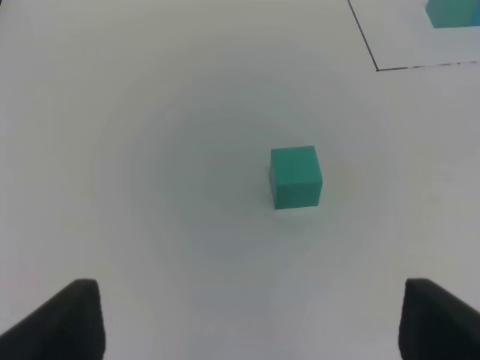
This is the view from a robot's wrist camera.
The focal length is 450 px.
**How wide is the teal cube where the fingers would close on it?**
4.3 cm

